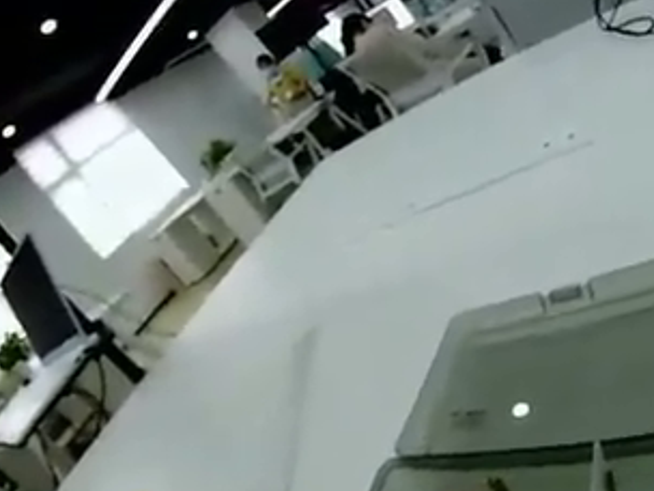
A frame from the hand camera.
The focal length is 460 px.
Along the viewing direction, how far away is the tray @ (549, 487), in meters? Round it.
Depth: 0.16 m.

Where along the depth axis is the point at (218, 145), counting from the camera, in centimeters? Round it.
Looks like 414 cm.

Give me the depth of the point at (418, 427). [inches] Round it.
The depth is 9 in.

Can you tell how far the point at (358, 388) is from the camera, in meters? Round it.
Roughly 0.35 m.

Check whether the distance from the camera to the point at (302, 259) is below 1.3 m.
Yes

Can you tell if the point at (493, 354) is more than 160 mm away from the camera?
Yes

